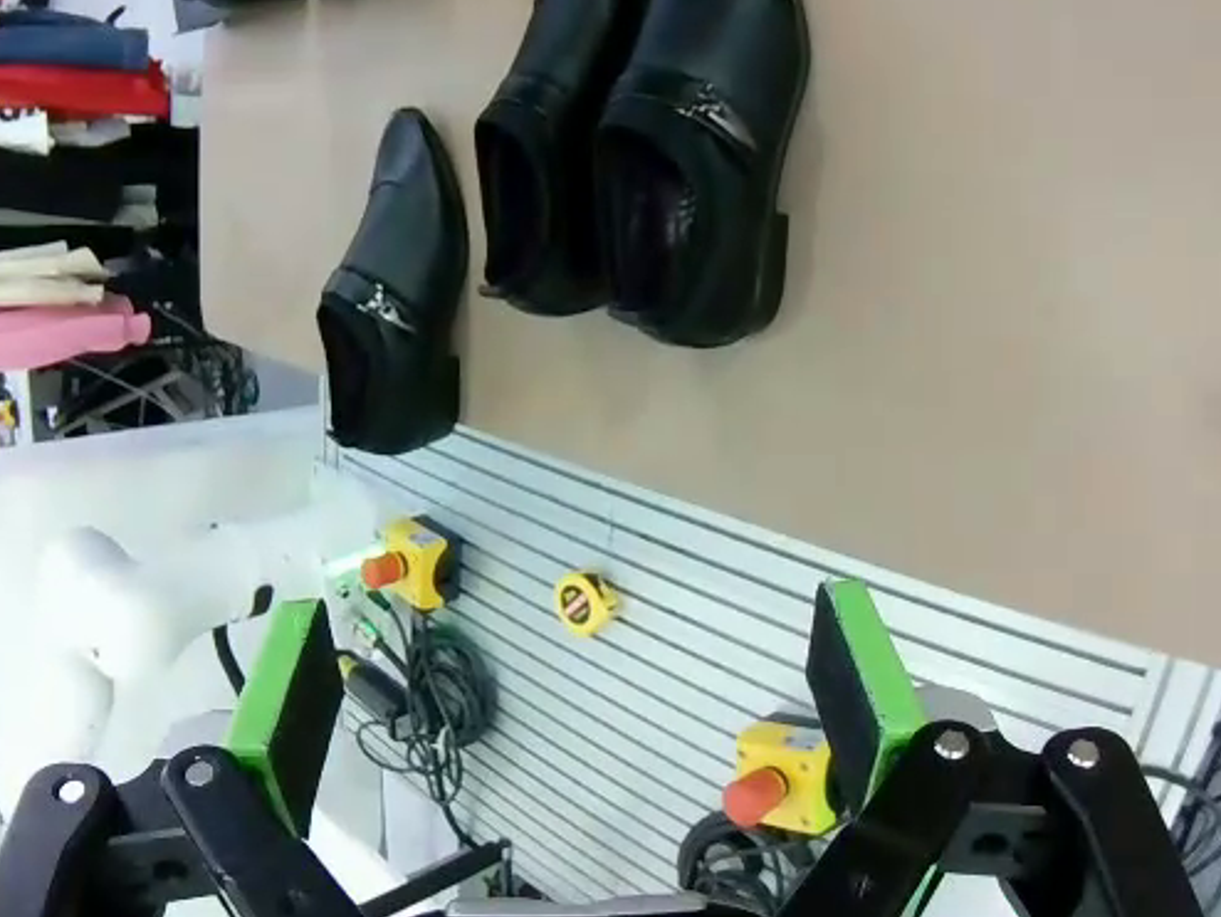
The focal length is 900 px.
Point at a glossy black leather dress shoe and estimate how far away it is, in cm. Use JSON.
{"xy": [391, 300], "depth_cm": 66.6}
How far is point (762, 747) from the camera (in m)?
0.633
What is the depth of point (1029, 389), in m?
0.400
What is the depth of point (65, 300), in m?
1.759
